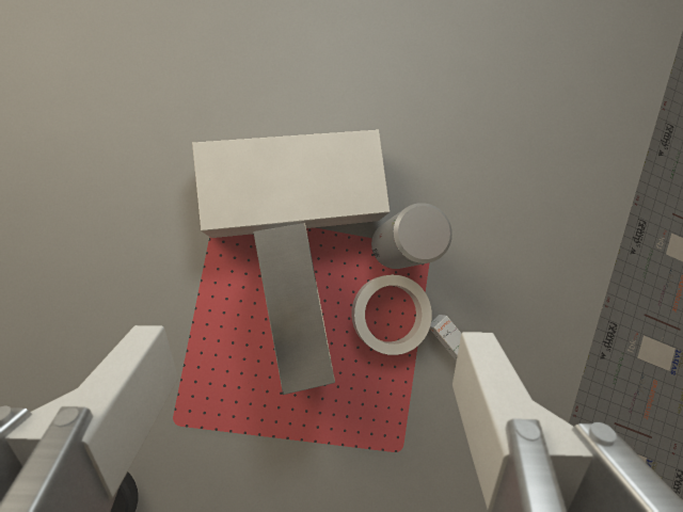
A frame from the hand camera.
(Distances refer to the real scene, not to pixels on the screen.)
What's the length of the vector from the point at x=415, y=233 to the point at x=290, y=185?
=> 15.8 cm.
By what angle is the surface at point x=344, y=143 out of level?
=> 0 deg.
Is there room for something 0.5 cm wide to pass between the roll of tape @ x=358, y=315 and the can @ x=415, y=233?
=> Yep.
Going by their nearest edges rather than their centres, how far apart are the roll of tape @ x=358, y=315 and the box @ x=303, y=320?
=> 4.5 cm.
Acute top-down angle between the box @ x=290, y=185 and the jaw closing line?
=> 8 deg.
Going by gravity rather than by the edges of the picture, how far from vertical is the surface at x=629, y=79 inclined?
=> 90 deg.
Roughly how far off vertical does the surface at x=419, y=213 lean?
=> 90 deg.
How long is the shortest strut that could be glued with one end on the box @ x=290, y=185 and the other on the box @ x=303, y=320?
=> 0.9 cm.
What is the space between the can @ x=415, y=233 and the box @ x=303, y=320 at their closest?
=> 9.0 cm.
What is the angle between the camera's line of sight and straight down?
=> 9 deg.
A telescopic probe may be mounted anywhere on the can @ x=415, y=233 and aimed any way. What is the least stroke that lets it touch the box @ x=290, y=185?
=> 0.7 cm.
